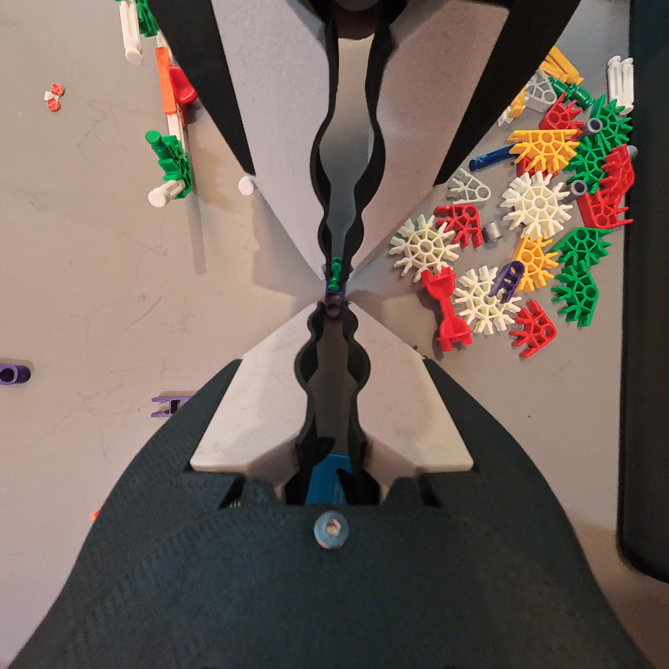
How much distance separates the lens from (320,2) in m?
0.069

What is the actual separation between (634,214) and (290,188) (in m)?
0.204

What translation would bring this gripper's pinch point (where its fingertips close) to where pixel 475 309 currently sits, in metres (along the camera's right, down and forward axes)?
(0.077, 0.002, 0.002)

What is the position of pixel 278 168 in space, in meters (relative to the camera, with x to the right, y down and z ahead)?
(-0.018, -0.053, 0.089)

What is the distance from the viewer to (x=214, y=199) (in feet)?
0.509

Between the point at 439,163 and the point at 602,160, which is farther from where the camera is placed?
the point at 602,160

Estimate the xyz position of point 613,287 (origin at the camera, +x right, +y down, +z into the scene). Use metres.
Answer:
(0.165, -0.028, 0.166)

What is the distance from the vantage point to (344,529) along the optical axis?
0.165 feet

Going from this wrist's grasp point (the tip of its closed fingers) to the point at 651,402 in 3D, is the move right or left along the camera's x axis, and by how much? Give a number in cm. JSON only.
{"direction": "right", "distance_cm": 17.0}

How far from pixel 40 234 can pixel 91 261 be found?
29 millimetres

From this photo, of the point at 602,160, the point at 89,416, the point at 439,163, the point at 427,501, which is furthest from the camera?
the point at 602,160

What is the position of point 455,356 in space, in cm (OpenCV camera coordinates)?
(6.8, 1.3, 15.7)

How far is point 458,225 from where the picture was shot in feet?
0.517

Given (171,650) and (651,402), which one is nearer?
(171,650)

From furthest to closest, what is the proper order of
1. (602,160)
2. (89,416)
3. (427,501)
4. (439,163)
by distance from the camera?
(602,160) → (89,416) → (439,163) → (427,501)

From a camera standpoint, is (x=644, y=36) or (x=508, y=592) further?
(x=644, y=36)

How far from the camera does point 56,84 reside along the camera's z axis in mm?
152

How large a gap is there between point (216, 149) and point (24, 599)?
0.244m

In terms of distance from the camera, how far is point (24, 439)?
0.138 metres

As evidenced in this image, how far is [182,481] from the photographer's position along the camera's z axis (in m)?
0.060

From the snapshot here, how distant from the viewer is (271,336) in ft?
0.350

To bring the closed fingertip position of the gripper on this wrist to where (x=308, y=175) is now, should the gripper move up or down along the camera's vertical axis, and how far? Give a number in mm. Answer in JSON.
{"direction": "up", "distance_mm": 36}

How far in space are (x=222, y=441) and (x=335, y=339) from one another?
3.64 inches

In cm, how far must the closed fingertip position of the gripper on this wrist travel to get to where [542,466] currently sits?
14.5

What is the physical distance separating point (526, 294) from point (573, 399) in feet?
0.212

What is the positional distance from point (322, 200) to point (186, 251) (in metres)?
0.092

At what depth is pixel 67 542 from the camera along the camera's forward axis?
0.445 ft
